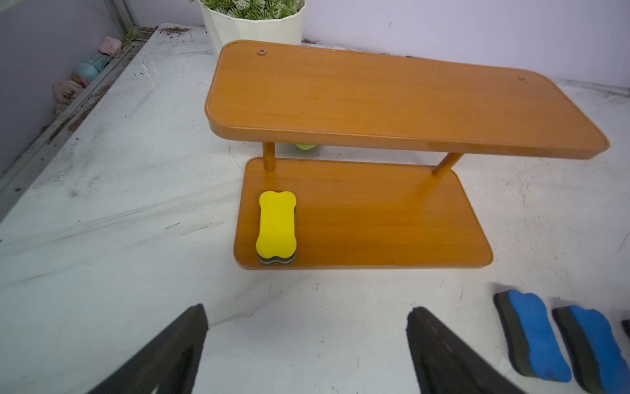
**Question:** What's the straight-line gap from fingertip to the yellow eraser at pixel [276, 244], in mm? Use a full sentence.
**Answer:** From the fingertips, the distance to the yellow eraser at pixel [276, 244] comes to 126 mm.

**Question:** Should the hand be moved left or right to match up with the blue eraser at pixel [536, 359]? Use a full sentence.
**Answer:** The blue eraser at pixel [536, 359] lies to the gripper's right.

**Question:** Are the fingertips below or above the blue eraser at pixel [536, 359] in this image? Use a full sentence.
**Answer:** In the image, the fingertips are above the blue eraser at pixel [536, 359].

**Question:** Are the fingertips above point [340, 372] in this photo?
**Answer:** Yes.

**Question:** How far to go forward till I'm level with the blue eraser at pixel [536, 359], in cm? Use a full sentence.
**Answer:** Along where the gripper points, the separation between its tips and the blue eraser at pixel [536, 359] is 5.1 cm.

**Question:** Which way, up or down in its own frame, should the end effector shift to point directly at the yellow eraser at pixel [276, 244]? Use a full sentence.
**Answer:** To aim directly at the yellow eraser at pixel [276, 244], the end effector must shift, in its own frame, down.

